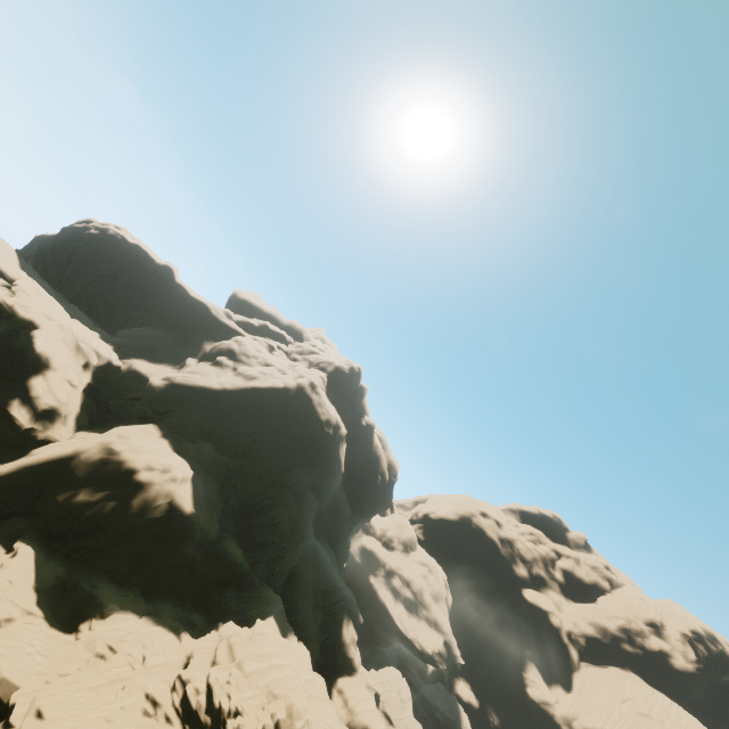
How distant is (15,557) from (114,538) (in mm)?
5145

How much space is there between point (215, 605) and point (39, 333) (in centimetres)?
2389

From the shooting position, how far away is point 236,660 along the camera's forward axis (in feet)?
72.1

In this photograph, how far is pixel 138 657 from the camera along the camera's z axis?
64.7 ft

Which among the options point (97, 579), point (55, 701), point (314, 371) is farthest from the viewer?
point (314, 371)

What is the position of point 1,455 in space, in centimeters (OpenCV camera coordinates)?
(-2457, 613, 2469)

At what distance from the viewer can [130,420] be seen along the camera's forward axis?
33.0 m

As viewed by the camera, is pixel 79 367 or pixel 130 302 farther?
pixel 130 302

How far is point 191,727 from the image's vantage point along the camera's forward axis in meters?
18.0

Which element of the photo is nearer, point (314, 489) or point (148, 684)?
point (148, 684)

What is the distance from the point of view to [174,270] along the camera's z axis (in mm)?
48812

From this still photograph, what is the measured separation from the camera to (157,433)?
31172 mm

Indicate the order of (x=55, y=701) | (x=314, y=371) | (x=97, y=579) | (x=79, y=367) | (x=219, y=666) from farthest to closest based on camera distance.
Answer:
(x=314, y=371) > (x=79, y=367) > (x=97, y=579) > (x=219, y=666) > (x=55, y=701)

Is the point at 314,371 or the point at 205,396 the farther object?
the point at 314,371

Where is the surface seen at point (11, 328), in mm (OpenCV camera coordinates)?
(-24678, -2512, 25516)

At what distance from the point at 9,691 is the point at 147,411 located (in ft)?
68.0

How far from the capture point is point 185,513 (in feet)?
90.1

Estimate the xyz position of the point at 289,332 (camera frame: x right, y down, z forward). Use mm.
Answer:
(-13650, -5939, 66688)

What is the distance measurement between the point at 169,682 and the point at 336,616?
28.8 m

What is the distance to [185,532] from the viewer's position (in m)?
27.8

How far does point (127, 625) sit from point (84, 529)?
6.47 metres

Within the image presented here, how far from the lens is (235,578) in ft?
105

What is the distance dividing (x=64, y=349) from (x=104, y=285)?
22552 mm
